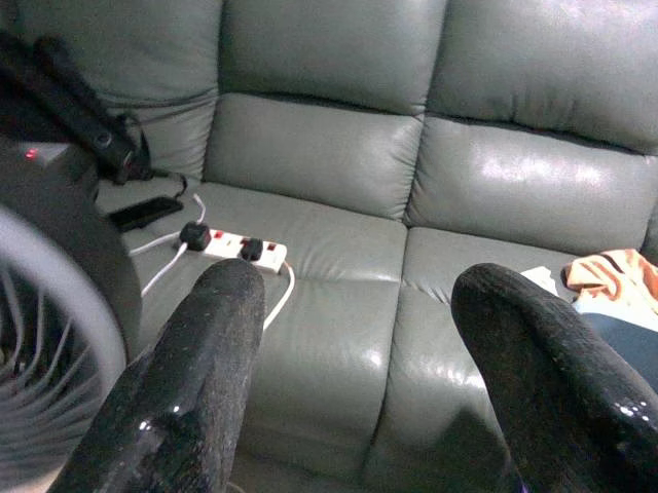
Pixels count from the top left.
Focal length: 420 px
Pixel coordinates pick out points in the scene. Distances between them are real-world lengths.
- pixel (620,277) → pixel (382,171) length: 51.6 centimeters
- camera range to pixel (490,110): 91.8 centimeters
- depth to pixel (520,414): 7.5 centimeters
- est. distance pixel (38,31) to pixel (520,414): 125.3 centimeters
